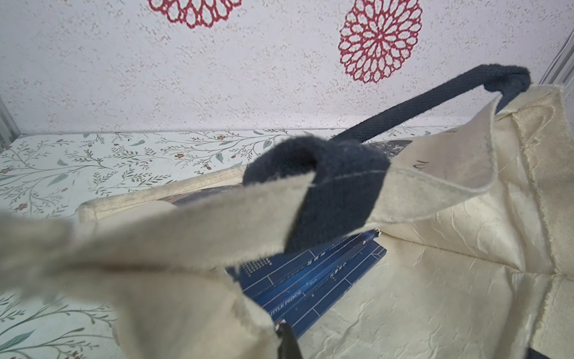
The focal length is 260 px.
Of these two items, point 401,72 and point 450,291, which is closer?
point 450,291

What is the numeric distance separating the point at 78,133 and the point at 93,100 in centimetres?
6.8

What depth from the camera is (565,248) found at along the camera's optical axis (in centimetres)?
19.9

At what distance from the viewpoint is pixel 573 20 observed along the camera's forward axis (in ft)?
1.837

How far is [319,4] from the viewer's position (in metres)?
0.476

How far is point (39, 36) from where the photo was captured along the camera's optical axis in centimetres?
43.2

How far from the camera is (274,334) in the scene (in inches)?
2.96

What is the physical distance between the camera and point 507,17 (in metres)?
0.536

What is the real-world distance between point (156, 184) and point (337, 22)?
16.49 inches

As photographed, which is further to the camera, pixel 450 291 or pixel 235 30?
pixel 235 30

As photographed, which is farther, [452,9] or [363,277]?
[452,9]

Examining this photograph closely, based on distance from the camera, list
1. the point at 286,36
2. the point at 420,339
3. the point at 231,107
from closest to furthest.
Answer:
the point at 420,339, the point at 286,36, the point at 231,107

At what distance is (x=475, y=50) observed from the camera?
22.27 inches

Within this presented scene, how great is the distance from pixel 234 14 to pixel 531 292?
52.4 cm

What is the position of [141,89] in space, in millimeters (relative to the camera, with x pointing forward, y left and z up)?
(507, 286, 164)

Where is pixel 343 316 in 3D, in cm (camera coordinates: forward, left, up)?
(24.1, -5.2, -12.1)

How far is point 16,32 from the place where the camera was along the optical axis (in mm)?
423

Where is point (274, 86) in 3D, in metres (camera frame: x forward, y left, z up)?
(0.544, 0.028, 0.180)

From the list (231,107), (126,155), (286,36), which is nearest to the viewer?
(126,155)

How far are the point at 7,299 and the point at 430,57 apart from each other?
74.5cm

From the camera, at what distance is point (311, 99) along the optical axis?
22.59 inches

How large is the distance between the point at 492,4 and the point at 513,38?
3.91 inches

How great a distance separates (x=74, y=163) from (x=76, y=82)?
164mm
